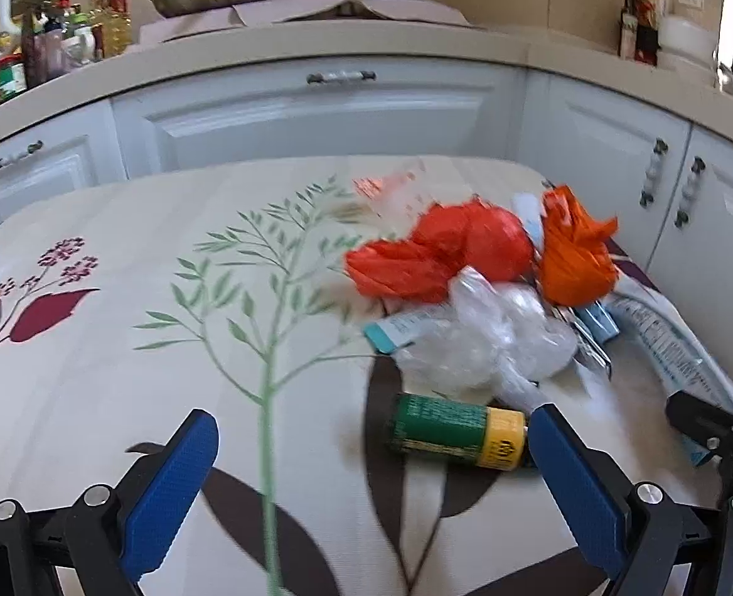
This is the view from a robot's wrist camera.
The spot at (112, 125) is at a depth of 19.4 inches.
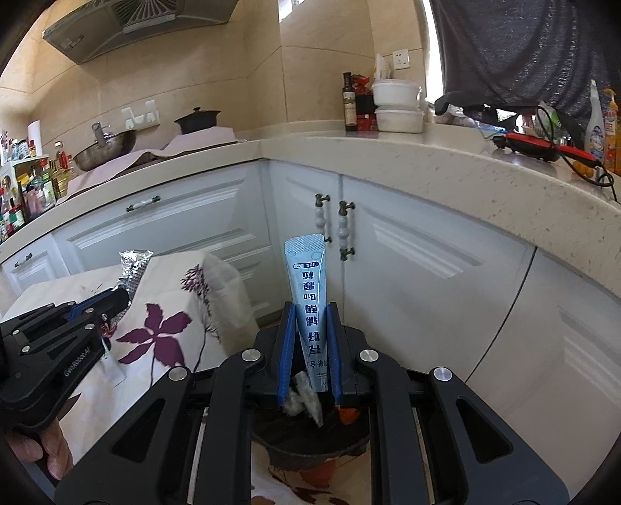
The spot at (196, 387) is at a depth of 2.6 inches.
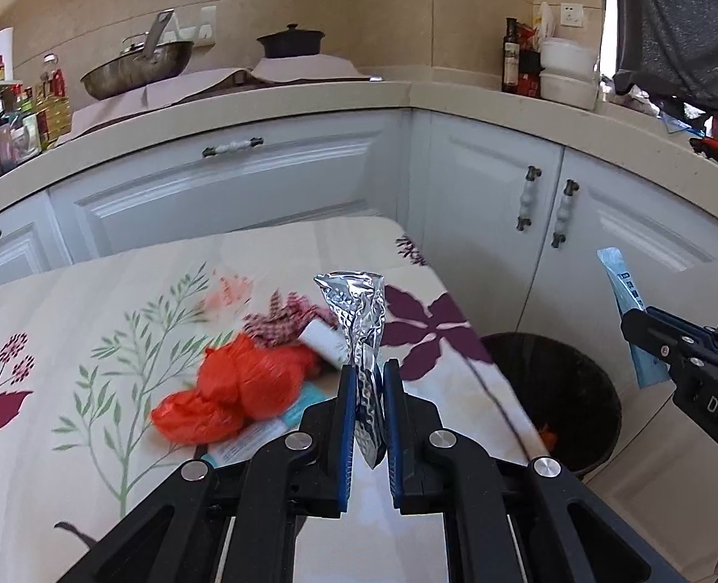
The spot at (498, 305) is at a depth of 27.2 inches.
